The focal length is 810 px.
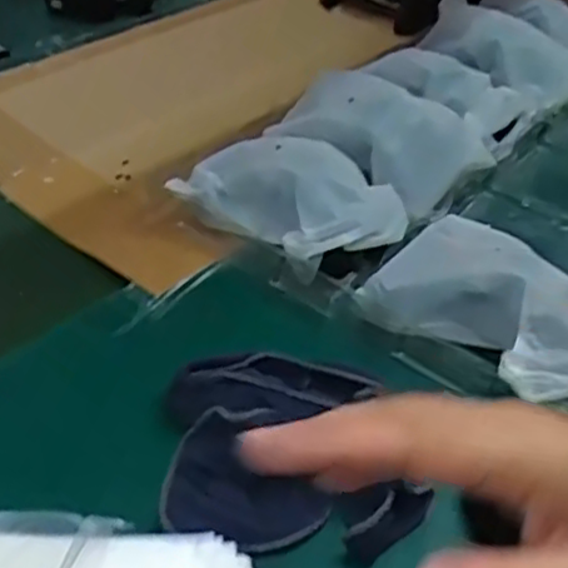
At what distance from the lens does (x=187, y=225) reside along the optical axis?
23.82 inches

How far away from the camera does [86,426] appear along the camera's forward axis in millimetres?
488

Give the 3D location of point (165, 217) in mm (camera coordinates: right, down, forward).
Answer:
(-90, -51, 619)

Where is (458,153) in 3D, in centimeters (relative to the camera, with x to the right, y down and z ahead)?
(13.3, -10.0, 62.7)

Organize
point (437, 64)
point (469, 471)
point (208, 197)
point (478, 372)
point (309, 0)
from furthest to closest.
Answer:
1. point (309, 0)
2. point (437, 64)
3. point (208, 197)
4. point (478, 372)
5. point (469, 471)

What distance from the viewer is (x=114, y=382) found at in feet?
1.62

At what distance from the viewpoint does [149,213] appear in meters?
0.63

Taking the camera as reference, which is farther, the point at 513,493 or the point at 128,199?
the point at 128,199

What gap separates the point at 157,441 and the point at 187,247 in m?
0.17

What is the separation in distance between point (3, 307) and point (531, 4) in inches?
22.88

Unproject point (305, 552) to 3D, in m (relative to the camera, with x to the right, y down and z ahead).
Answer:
(0.011, 0.136, 0.408)

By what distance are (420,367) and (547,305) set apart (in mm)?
84

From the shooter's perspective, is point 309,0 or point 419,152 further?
point 309,0

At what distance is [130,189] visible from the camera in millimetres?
654

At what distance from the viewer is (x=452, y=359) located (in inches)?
19.79

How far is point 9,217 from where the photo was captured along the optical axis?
0.64 m

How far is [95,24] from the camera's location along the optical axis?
0.93 m

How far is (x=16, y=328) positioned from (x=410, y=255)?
26.3cm

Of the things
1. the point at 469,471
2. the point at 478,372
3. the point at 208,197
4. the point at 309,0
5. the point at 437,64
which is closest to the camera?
the point at 469,471

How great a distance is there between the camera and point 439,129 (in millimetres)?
621

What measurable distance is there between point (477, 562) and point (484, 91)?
21.15 inches

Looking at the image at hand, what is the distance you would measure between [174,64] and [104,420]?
39.7 centimetres
